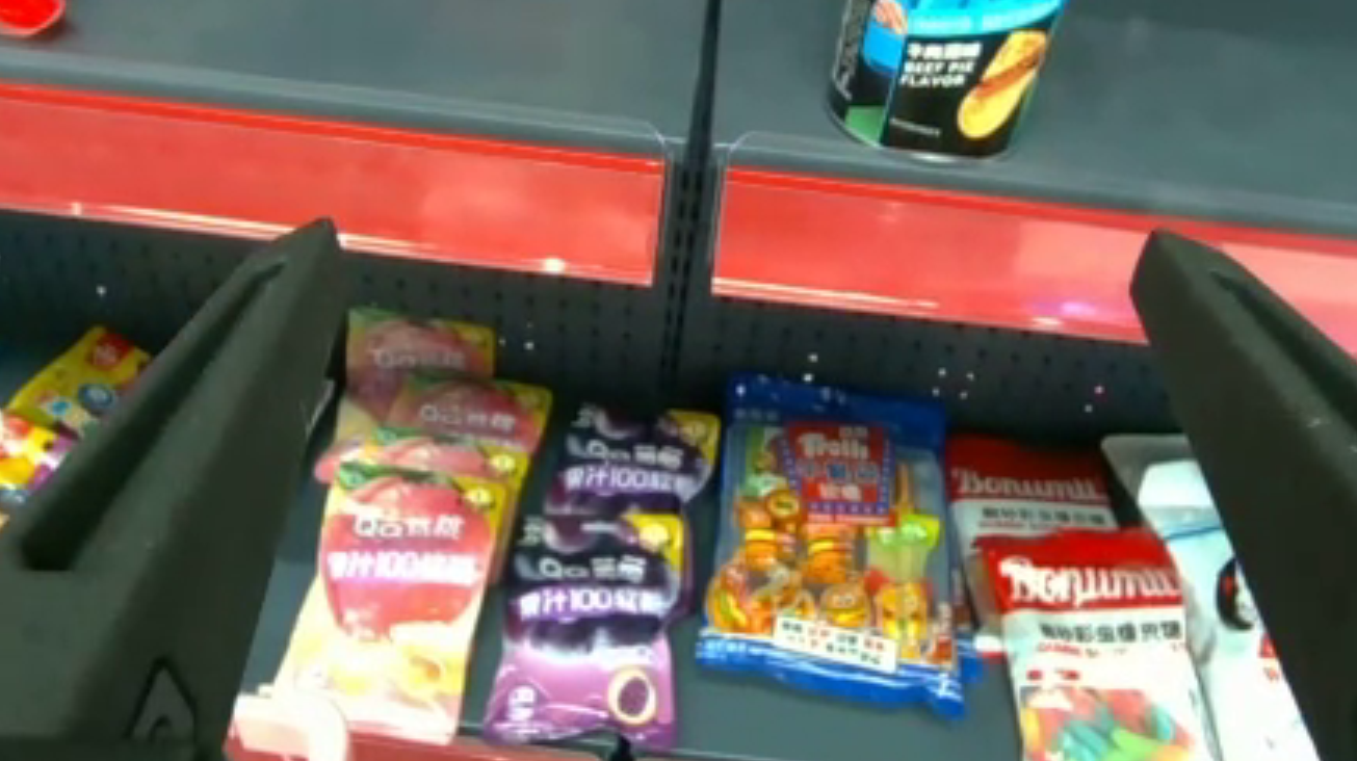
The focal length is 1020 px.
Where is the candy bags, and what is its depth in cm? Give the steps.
Location: (828, 544)
Edge pixels: (717, 530), (955, 561)
Size in pixels = √((955 - 717)² + (561 - 530)²) = 240 px
Actual size ≈ 15.7 cm
Distance from the camera = focal length · actual size / size in pixels = 1020 · 15.7 / 240 = 66.7 cm
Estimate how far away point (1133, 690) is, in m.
0.613
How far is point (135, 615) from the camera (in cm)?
7.4
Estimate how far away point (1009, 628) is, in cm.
63.7
